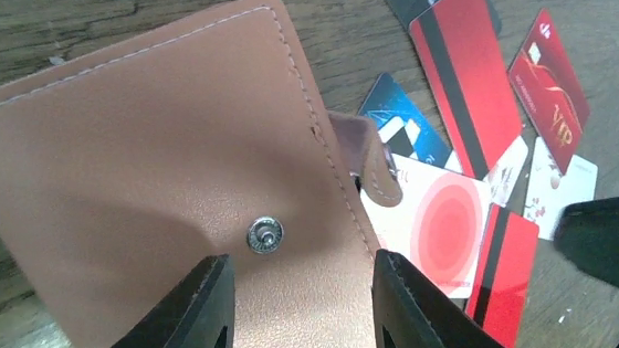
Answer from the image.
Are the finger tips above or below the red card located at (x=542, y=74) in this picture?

below

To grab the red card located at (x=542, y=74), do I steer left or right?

right

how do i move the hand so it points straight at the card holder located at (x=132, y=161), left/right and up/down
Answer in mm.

left: 36 mm, then up: 26 mm

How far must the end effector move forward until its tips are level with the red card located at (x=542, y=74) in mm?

155 mm

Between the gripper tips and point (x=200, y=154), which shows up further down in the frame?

the gripper tips

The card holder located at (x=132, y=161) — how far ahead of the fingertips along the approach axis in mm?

7 mm

